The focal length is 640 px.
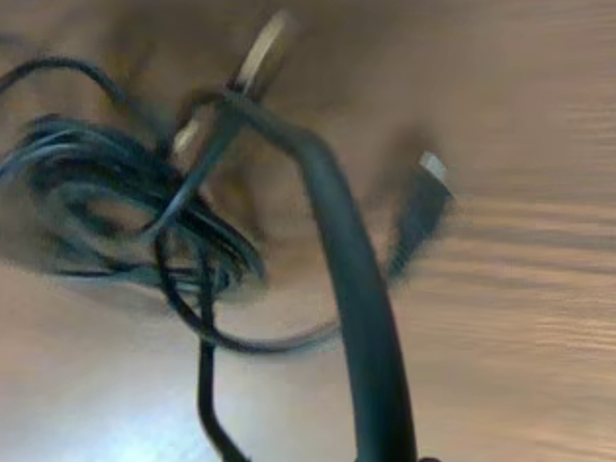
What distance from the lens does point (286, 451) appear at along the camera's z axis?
327 millimetres

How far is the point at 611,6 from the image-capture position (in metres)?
0.246

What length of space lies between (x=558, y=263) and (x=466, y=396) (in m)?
0.073

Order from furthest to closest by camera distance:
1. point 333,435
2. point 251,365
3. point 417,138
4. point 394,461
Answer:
point 251,365 → point 333,435 → point 417,138 → point 394,461

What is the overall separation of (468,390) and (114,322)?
22.2cm

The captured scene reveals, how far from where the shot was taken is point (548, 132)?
259 millimetres

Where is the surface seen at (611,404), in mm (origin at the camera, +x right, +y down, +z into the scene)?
(124, 71, 241)

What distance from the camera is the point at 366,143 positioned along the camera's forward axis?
306mm

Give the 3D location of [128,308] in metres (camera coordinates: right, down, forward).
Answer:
(-0.103, 0.046, 0.390)

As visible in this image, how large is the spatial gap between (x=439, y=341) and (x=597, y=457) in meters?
0.083

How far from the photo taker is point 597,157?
9.74 inches

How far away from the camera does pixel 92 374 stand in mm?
406

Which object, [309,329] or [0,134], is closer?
[309,329]

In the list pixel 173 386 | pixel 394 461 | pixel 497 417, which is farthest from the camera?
pixel 173 386

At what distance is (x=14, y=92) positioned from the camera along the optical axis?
0.451m

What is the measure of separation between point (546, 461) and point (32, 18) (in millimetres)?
406

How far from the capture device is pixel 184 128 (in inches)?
14.53

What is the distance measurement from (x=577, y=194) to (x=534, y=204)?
1.8 cm

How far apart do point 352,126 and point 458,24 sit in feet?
0.223

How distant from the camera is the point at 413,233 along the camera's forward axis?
29.2 cm

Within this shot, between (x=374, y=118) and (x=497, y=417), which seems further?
(x=374, y=118)

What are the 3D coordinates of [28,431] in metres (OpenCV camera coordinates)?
(-0.180, 0.132, 0.438)

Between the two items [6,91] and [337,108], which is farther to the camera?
[6,91]
